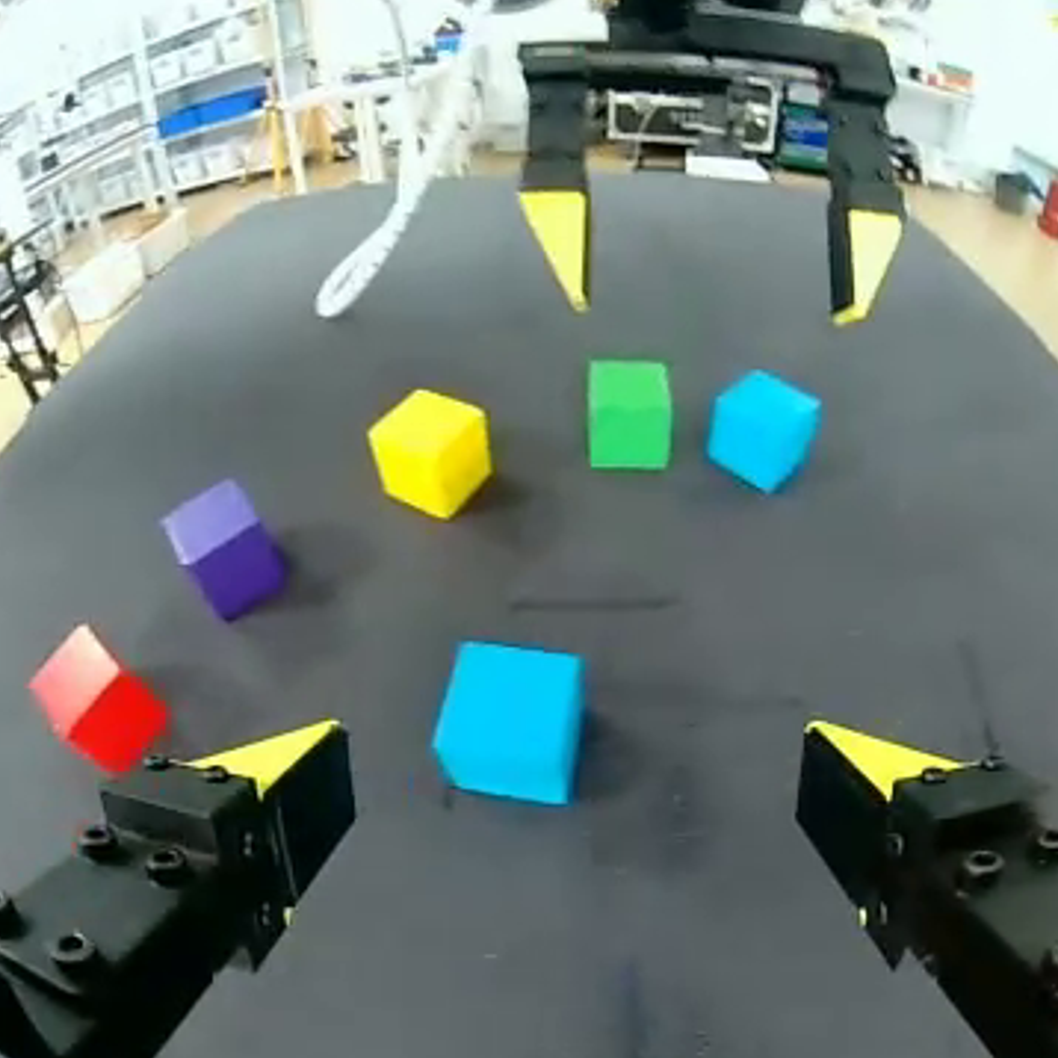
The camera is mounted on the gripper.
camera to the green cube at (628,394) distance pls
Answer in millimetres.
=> Approx. 228 millimetres
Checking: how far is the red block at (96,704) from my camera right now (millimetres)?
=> Approx. 129 millimetres
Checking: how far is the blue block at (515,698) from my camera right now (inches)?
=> Approx. 5.6 inches
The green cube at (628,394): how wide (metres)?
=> Approx. 0.029 metres
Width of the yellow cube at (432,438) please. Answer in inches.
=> Approx. 1.7 inches
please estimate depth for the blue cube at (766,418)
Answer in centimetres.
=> Approx. 22.0 centimetres
